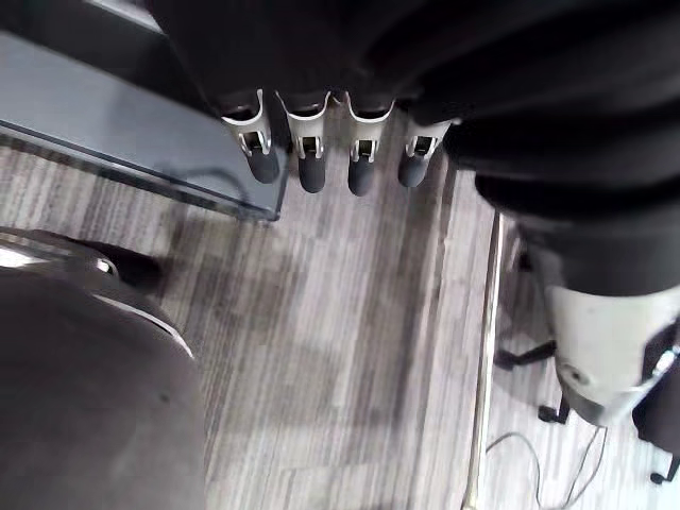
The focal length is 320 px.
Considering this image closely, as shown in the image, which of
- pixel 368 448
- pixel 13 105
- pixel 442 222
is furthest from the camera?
pixel 442 222

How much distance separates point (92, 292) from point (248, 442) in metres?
0.552

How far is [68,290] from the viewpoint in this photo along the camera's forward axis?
129mm

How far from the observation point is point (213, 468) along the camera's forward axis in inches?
21.99

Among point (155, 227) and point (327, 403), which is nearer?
point (155, 227)

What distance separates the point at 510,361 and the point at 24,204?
1.085 meters

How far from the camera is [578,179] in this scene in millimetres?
60

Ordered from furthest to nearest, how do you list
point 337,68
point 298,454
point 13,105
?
point 298,454 → point 13,105 → point 337,68

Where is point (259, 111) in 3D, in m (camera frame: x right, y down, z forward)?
(-0.031, -0.053, 0.112)

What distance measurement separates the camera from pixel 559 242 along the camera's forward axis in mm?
80

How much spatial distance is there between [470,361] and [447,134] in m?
0.903

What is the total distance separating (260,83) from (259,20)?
18 millimetres

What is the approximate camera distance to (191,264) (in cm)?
54.7

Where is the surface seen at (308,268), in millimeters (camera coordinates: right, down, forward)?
(-84, 6, 650)

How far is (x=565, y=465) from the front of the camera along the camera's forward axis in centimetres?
112.9

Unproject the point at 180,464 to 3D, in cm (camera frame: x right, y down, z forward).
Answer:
(-5.8, 6.8, 11.1)

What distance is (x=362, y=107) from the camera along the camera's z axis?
0.385ft

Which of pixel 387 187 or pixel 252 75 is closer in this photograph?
pixel 252 75

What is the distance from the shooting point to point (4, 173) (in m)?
0.434

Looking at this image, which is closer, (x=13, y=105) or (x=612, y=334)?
(x=612, y=334)

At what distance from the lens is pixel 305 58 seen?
71 millimetres

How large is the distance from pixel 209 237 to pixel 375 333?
397mm

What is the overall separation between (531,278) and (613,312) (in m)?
1.097
